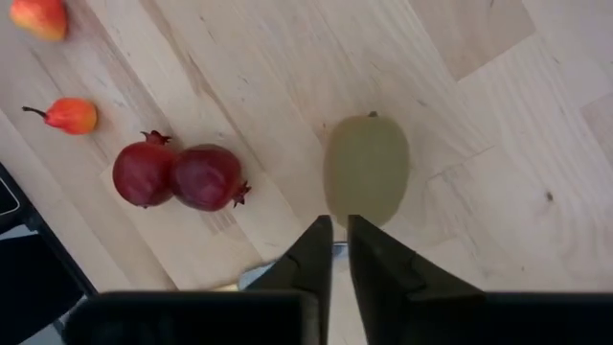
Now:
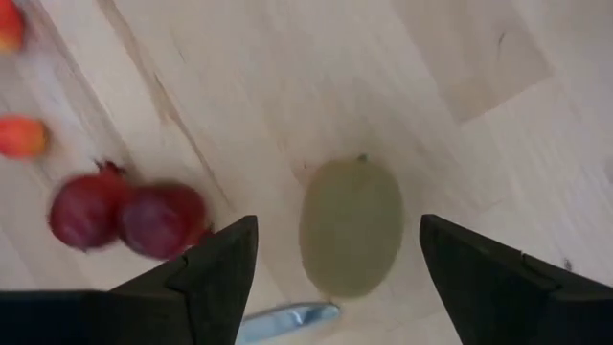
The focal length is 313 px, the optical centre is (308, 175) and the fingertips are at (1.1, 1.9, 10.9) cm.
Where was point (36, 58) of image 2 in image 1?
[81, 45]
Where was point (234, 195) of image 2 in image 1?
[264, 156]
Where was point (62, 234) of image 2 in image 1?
[126, 193]
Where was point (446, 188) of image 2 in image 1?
[445, 136]
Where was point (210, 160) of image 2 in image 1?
[241, 127]
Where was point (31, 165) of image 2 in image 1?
[85, 140]
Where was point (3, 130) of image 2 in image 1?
[62, 112]
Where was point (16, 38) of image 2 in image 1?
[61, 28]
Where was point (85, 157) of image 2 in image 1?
[132, 131]
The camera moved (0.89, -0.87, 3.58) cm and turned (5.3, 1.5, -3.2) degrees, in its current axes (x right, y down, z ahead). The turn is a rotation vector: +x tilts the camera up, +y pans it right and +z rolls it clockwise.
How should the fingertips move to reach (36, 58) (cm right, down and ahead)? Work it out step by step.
Same point in image 1: (81, 45)
Lens distortion: small
With the camera's turn undone = (81, 45) rotated by (-5.3, -1.5, 3.2) degrees = (83, 63)
Disparity in x = 83 − 36 = 47 px
Pixels from centre = 83 − 308 = -225 px
Depth = (focal length × move right − pixels from centre × move ahead) ÷ disparity = (313 × 0.89 − (-225) × 3.58) ÷ 47 = (278.57 − (-805.5)) ÷ 47 = 1084.07 ÷ 47 = 23.1 cm
Right of the camera ≈ -20.3 cm
Down from the camera ≈ -8.6 cm
Offset = (right, down, depth) − fingertips = (-20.3, -8.6, 23.1) − (1.1, 1.9, 10.9) = (-21.4, -10.5, 12.2) cm
If I closed now, would that point be between the fingertips? no
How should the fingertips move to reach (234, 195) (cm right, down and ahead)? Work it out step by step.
Same point in image 1: (264, 156)
Lens distortion: small
With the camera's turn undone = (264, 156) rotated by (-5.3, -1.5, 3.2) degrees = (256, 182)
Disparity in x = 256 − 234 = 22 px
Pixels from centre = 256 − 308 = -52 px
Depth = (focal length × move right − pixels from centre × move ahead) ÷ disparity = (313 × 0.89 − (-52) × 3.58) ÷ 22 = (278.57 − (-186.16)) ÷ 22 = 464.73 ÷ 22 = 21.1 cm
Right of the camera = (x − centre x) × depth ÷ focal length = (234 − 308) × 21.1 ÷ 313 = -5.0 cm
Down from the camera = (y − centre y) × depth ÷ focal length = (195 − 175) × 21.1 ÷ 313 = 1.3 cm
Offset = (right, down, depth) − fingertips = (-5.0, 1.3, 21.1) − (1.1, 1.9, 10.9) = (-6.1, -0.6, 10.2) cm
If I closed now, would that point be between the fingertips? no
